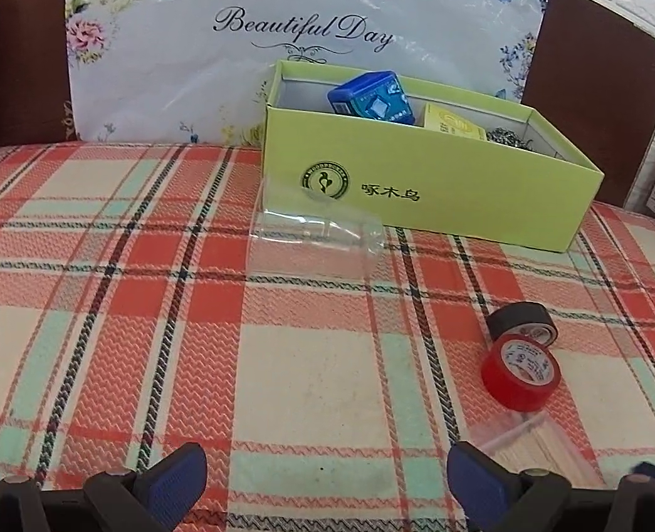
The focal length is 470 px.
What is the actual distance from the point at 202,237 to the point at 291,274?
0.240 feet

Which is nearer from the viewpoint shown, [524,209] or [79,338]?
[79,338]

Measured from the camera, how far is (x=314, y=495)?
0.19 m

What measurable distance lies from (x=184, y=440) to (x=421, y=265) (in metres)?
0.21

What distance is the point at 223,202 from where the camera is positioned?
0.36m

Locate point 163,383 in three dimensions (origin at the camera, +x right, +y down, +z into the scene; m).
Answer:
(-0.085, 0.059, 0.224)

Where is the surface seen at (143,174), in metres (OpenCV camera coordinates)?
(-0.162, -0.085, 0.389)

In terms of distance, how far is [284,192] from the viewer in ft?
1.14

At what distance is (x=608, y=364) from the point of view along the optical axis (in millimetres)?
291

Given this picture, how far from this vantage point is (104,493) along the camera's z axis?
0.08 m

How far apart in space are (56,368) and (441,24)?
1.446 feet

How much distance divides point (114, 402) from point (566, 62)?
52.8 centimetres

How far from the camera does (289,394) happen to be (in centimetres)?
23.1

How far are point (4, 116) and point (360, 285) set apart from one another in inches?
17.77

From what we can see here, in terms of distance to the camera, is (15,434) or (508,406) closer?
(15,434)

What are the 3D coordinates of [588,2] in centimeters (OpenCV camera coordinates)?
(27.9, -30.1, 39.3)

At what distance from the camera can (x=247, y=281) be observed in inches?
11.58

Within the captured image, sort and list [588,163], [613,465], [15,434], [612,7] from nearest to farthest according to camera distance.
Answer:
[15,434] → [613,465] → [588,163] → [612,7]

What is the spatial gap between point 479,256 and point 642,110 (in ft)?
1.15

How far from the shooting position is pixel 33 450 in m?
0.18

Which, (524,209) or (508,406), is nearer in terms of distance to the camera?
(508,406)

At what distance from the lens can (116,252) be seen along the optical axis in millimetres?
299

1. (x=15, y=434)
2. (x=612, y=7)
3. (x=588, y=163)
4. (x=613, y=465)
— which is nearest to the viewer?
(x=15, y=434)
